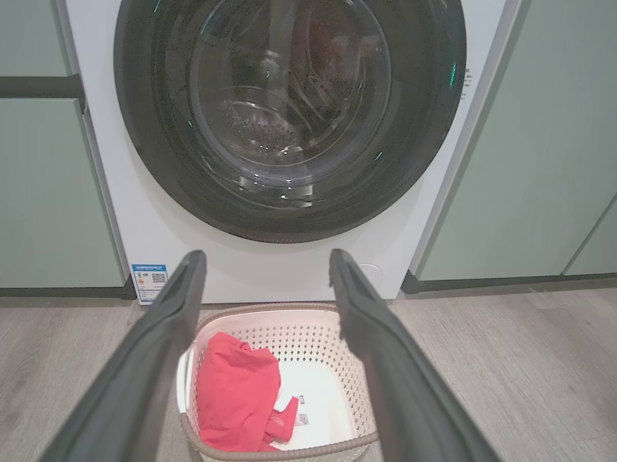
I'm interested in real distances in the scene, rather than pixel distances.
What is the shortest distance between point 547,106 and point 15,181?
0.91 metres

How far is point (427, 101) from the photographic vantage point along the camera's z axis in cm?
47.5

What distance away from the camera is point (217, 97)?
1.559ft

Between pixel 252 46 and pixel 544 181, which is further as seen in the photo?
pixel 544 181

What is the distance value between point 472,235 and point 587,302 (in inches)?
19.25

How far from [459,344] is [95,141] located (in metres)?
0.83

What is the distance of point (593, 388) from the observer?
0.68 m

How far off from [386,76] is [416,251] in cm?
41.7

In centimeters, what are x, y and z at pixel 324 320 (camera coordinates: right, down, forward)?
(2.8, 16.2, 58.4)

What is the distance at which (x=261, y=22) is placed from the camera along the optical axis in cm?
42.7

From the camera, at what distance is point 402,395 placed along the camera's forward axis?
0.06 m

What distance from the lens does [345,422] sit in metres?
0.55

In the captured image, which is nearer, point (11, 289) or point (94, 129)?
point (94, 129)

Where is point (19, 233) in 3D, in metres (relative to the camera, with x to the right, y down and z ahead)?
(-0.532, 0.006, 0.525)

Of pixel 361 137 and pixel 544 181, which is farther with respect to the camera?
pixel 544 181

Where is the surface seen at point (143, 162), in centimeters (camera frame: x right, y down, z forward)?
(-26.8, -11.1, 48.8)

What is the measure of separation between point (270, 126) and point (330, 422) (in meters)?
0.51

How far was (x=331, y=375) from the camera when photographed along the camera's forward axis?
0.61 m

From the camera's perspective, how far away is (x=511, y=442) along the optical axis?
22.51 inches

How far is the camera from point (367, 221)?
634 millimetres

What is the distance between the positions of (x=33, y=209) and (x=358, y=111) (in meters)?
0.58
